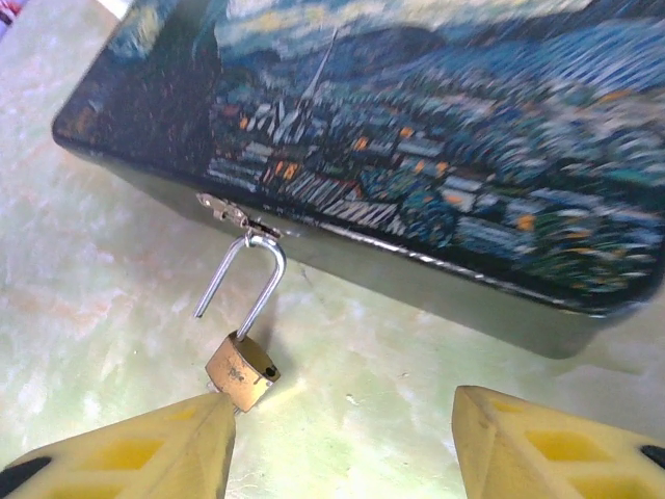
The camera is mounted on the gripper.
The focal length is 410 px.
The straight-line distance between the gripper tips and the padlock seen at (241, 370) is 9.8 cm.
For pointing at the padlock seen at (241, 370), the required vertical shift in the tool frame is down.
